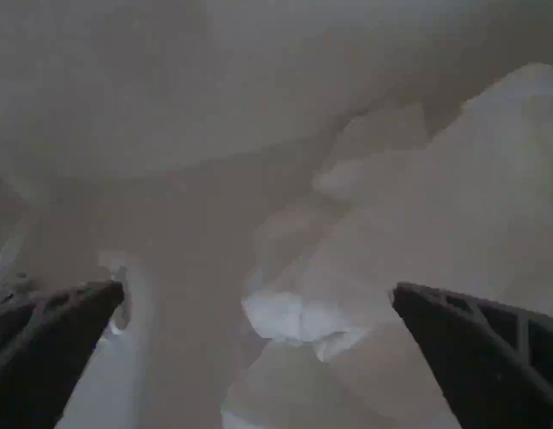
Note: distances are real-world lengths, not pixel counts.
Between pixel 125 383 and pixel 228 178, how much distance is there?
12.10 inches

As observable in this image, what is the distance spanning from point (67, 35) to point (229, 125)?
0.249 m

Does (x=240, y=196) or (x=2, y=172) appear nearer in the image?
(x=240, y=196)

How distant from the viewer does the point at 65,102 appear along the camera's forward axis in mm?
574

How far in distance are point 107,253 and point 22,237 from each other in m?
0.230

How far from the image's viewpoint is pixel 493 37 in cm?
48.1

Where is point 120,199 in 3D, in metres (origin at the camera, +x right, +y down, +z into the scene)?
(-0.256, -0.022, 0.671)

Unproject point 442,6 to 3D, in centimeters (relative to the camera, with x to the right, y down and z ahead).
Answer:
(19.6, -24.0, 45.5)

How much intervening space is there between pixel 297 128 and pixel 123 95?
0.832 feet

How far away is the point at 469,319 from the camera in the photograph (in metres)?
0.085

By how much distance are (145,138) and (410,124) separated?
39.1 cm

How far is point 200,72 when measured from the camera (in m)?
0.533

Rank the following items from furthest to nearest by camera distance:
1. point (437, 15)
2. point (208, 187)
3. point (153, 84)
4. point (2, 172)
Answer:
1. point (2, 172)
2. point (208, 187)
3. point (153, 84)
4. point (437, 15)

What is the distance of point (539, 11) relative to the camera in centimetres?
45.0

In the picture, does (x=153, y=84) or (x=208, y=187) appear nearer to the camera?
(x=153, y=84)

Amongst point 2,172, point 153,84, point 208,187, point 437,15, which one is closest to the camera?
point 437,15

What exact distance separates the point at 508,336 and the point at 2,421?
0.095 meters

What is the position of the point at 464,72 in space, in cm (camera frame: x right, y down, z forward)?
(24.8, -18.2, 52.0)

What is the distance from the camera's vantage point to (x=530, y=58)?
497 millimetres

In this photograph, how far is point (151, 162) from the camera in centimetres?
66.1

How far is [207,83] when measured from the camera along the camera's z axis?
1.787 ft

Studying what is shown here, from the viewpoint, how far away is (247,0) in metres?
0.458

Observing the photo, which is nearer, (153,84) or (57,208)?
(153,84)
